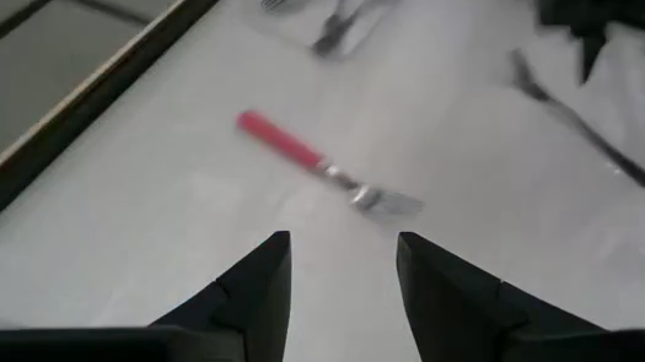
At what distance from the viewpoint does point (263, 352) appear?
0.229 ft

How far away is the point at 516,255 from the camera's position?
1.226 feet

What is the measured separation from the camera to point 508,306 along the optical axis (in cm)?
6.6

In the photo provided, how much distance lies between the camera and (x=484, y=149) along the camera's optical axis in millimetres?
442

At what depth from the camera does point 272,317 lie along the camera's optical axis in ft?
0.248

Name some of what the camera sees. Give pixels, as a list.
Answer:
- red-handled fork (305, 154)

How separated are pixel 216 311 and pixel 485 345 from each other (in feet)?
0.143

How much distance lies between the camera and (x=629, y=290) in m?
0.371

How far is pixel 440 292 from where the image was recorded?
80 mm

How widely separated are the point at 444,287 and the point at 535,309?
17 millimetres

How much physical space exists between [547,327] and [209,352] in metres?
0.048

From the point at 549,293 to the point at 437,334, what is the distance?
33.3 centimetres

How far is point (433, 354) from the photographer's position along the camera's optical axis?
8.4 centimetres

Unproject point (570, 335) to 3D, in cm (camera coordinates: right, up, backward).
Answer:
(3.2, -2.0, -5.2)

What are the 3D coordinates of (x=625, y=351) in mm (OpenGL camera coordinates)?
(30, -17, -40)
